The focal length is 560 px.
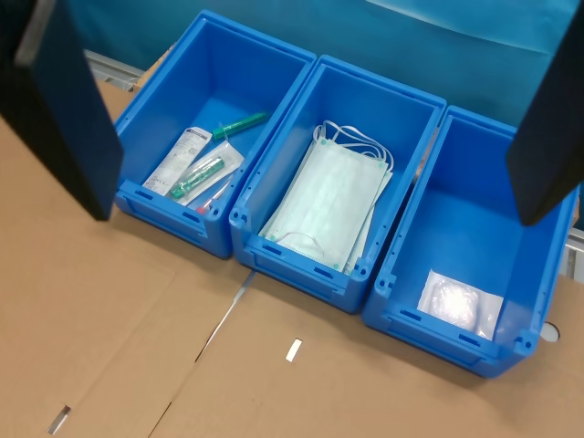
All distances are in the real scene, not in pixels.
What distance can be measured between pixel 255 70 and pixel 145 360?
0.373m

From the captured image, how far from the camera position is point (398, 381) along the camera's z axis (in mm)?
582

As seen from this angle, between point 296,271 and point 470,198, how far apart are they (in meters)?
0.259

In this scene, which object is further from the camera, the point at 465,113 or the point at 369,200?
the point at 369,200

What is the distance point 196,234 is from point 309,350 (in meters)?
0.175

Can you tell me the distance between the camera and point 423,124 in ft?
2.120

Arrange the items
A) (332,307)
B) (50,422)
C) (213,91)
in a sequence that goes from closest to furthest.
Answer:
(50,422) → (332,307) → (213,91)

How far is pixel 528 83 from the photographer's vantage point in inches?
29.03

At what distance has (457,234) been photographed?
681 mm

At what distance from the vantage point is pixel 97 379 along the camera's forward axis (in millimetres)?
551

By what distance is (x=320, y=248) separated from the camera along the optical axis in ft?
2.094

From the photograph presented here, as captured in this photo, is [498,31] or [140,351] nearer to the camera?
[140,351]

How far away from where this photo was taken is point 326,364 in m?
0.585

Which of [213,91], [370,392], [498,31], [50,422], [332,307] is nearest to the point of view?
[50,422]

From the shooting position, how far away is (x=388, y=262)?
1.735 feet

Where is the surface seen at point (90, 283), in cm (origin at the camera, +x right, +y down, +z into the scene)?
(-22.0, 7.1, 61.4)

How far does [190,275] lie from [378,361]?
0.741 ft

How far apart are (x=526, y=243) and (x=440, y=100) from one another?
7.53 inches

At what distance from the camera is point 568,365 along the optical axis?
0.613 metres

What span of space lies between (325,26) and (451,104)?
209 millimetres

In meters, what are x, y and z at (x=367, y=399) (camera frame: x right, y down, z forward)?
(0.073, 0.182, 0.567)

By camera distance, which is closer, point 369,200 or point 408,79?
point 369,200

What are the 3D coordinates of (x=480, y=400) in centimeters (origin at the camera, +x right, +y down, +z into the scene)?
(18.9, 18.6, 57.9)
